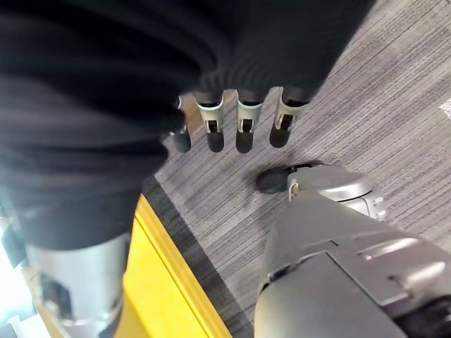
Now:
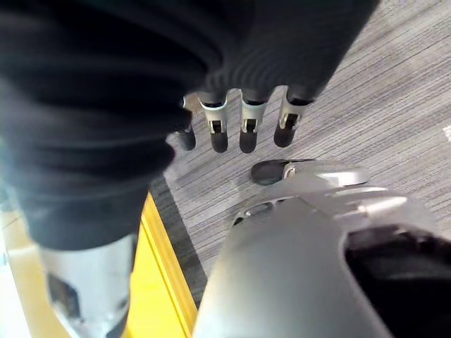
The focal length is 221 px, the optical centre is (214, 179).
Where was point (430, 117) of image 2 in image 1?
[425, 97]
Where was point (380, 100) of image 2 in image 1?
[370, 89]
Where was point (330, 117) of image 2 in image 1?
[324, 115]
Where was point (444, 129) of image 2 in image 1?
[441, 107]
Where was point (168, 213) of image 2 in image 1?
[182, 237]
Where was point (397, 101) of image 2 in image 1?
[387, 87]
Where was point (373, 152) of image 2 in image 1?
[373, 142]
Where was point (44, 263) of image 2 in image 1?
on the gripper
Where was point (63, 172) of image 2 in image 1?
on the gripper
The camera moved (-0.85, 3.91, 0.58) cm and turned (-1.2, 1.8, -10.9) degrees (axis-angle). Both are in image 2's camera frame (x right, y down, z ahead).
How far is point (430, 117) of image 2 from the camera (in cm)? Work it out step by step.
Same point in image 1: (425, 97)
Lens distortion: small
Corrected for the turn = (425, 97) rotated by (1.2, -1.8, 10.9) degrees = (425, 134)
Disparity in y = 134 − 117 = 17 px
Pixels from centre = 134 − 179 = -45 px
Depth = (focal length × move down − pixels from centre × move ahead) ÷ disparity = (221 × 3.91 − (-45) × 0.58) ÷ 17 = (864.11 − (-26.1)) ÷ 17 = 890.21 ÷ 17 = 52.4 cm
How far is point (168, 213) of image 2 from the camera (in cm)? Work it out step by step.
Same point in image 1: (182, 237)
Lens distortion: small
Corrected for the turn = (182, 237) rotated by (1.2, -1.8, 10.9) degrees = (165, 225)
Disparity in y = 225 − 213 = 12 px
Pixels from centre = 225 − 179 = 46 px
Depth = (focal length × move down − pixels from centre × move ahead) ÷ disparity = (221 × 3.91 − 46 × 0.58) ÷ 12 = (864.11 − 26.68) ÷ 12 = 837.43 ÷ 12 = 69.8 cm
